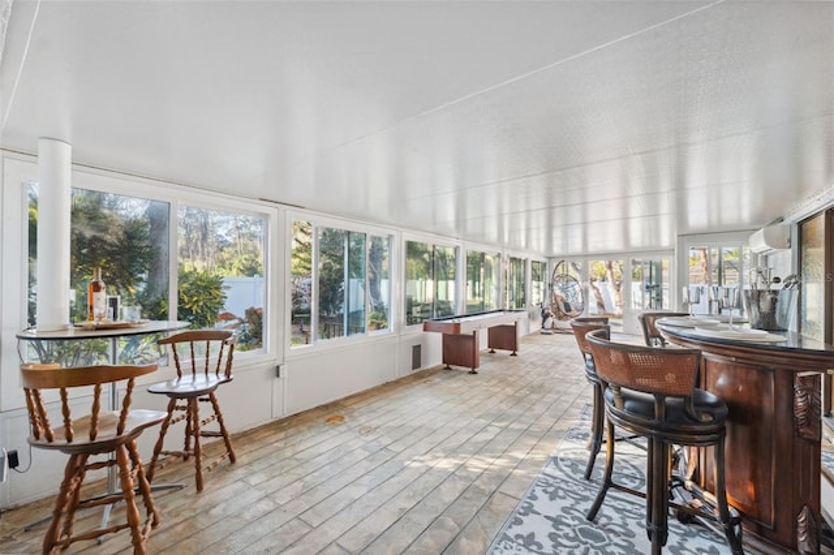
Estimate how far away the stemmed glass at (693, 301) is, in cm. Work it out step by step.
Edges: (692, 284), (692, 315)
Physical span ≈ 22.0 cm
Span in the image = 315 - 284 = 31 px
Focal length ≈ 360 px
Depth = focal length * physical span / span in the image = 360 * 22.0 / 31 = 255.5 cm
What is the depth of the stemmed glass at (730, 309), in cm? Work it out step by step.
Edges: (728, 286), (731, 328)
Physical span ≈ 26.8 cm
Span in the image = sqrt((731 - 728)^2 + (328 - 286)^2) = 42 px
Depth = focal length * physical span / span in the image = 360 * 26.8 / 42 = 229.7 cm
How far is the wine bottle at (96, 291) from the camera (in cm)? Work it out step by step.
Edges: (97, 266), (96, 323)
Physical span ≈ 33.6 cm
Span in the image = sqrt((97 - 96)^2 + (323 - 266)^2) = 57 px
Depth = focal length * physical span / span in the image = 360 * 33.6 / 57 = 212.2 cm
